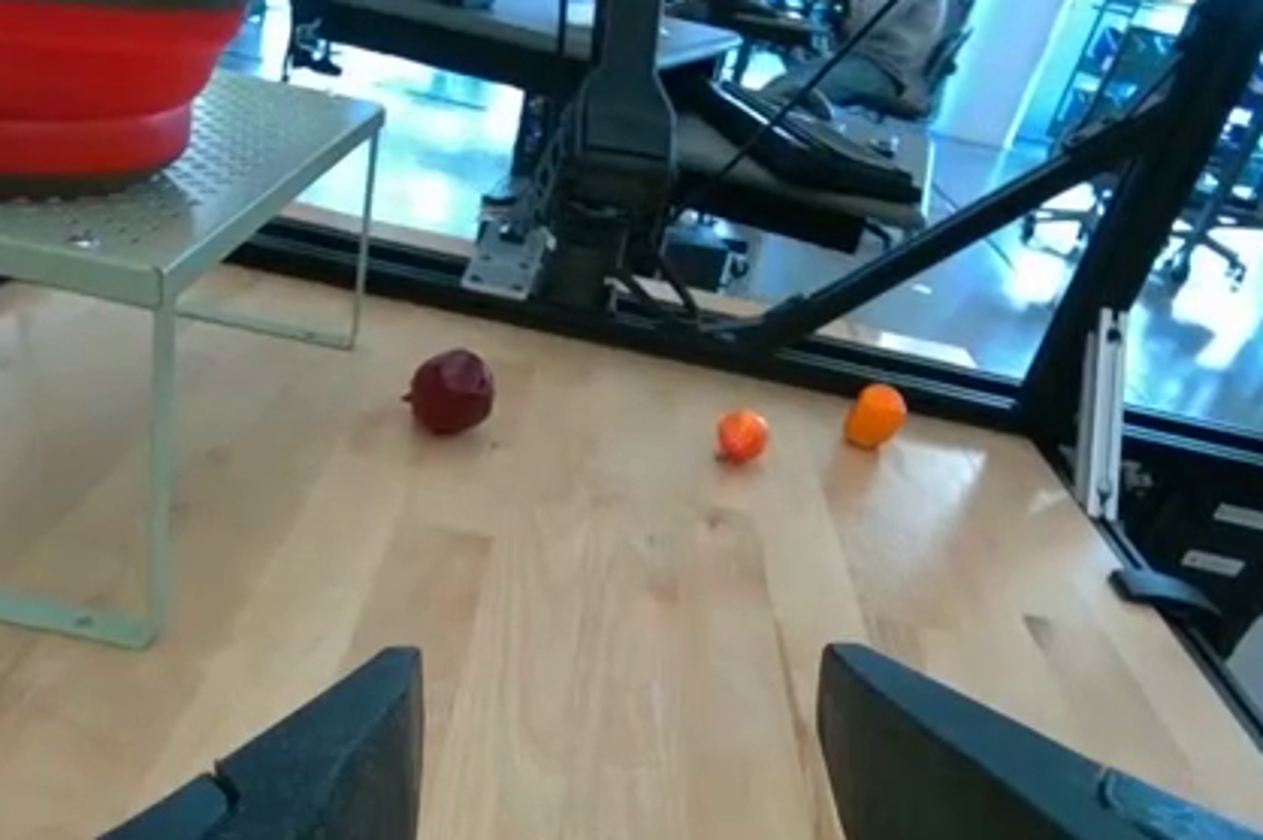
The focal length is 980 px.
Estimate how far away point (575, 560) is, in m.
0.474
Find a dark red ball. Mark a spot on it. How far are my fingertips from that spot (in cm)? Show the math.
Where the fingertips would meet: at (618, 680), depth ≈ 11.0 cm
Dark red ball: at (454, 394), depth ≈ 53.7 cm
Ahead = object depth - fingertip depth = 53.7 - 11.0 = 42.7 cm
Right of the fingertips ≈ -5.0 cm
Down from the fingertips ≈ -8.2 cm
Straight-line distance = √(ahead² + right² + down²) = √(42.7² + (-5.0)² + (-8.2)²) = 43.8 cm
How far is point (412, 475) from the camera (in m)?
0.512
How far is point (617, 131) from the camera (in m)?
0.665
